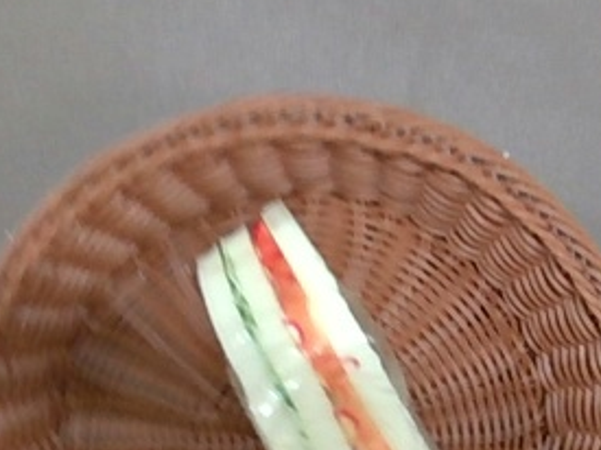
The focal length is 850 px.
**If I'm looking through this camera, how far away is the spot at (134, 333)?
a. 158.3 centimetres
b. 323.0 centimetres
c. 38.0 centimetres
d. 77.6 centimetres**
c

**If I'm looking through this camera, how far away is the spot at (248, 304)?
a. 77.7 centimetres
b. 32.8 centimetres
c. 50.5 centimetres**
b

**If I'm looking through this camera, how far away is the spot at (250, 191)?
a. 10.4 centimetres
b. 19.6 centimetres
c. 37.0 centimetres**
c

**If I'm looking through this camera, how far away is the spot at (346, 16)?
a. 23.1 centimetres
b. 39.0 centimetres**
b

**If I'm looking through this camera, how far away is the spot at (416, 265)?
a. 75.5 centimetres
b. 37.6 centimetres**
b

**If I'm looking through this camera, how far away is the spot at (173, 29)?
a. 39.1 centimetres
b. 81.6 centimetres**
a

